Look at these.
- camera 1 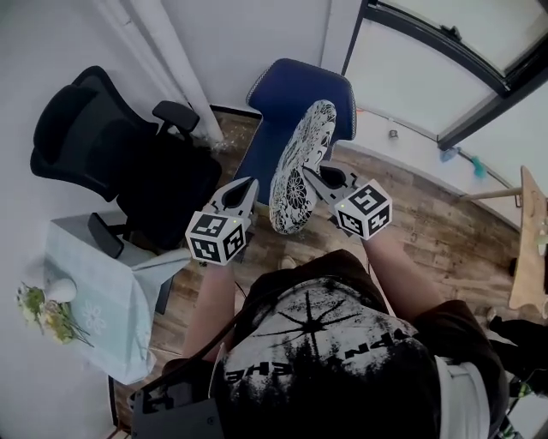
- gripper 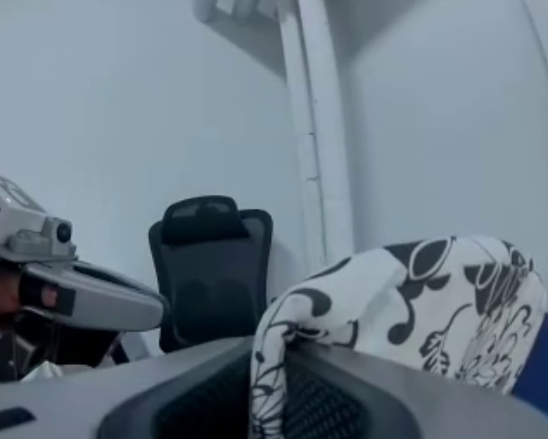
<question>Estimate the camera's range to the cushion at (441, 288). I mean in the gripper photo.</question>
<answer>10.6 cm.</answer>
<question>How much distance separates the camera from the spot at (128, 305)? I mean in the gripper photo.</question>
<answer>16.1 cm.</answer>
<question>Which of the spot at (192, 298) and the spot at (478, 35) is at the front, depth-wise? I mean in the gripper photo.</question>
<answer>The spot at (478, 35).</answer>
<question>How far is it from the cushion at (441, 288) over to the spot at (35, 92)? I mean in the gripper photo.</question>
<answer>152.2 cm.</answer>
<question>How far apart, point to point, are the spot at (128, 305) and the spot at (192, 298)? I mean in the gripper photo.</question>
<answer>88.0 cm.</answer>
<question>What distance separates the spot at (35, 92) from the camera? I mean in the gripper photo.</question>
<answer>86.1 cm.</answer>
